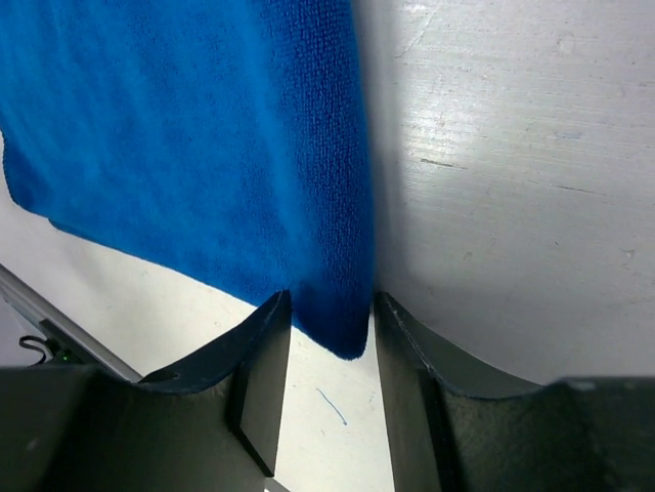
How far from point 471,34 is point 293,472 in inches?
11.21

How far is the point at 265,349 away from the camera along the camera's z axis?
0.099 meters

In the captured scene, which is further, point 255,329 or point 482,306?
point 482,306

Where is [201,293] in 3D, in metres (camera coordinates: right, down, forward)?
(-0.080, 0.024, 0.239)

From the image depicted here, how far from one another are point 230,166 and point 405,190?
72 mm

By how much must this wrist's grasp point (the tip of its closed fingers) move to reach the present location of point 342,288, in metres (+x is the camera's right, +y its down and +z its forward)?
(0.004, -0.005, -0.006)

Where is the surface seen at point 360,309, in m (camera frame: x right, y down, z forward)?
(0.009, 0.021, 0.147)

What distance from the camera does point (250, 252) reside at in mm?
173

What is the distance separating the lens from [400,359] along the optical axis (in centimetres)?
9.4

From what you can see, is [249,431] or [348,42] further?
[348,42]

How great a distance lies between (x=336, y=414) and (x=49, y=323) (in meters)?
0.498

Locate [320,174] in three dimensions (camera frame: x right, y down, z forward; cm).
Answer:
(-0.5, -2.4, 12.7)

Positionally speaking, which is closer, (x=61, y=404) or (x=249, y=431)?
(x=61, y=404)

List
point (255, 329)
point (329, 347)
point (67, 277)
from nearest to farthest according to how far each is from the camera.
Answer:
point (255, 329), point (329, 347), point (67, 277)

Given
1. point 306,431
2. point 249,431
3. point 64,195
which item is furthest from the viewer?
point 64,195

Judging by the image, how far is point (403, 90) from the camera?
4.33 inches

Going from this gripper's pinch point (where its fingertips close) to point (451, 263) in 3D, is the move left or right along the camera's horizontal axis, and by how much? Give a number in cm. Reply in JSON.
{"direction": "right", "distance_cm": 3.8}

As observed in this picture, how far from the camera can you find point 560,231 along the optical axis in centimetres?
10.2

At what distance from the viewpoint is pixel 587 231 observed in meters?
0.098

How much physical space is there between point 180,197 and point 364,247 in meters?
0.100

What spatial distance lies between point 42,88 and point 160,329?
6.94 inches

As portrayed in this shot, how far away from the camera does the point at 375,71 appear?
11.2 cm

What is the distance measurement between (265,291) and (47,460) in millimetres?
146

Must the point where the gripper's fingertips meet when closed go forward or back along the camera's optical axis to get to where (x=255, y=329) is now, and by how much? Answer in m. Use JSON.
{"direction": "back", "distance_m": 0.046}

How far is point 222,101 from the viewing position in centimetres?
14.2

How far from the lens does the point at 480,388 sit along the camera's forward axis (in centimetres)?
6.3

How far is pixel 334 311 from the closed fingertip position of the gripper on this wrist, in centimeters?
0.4
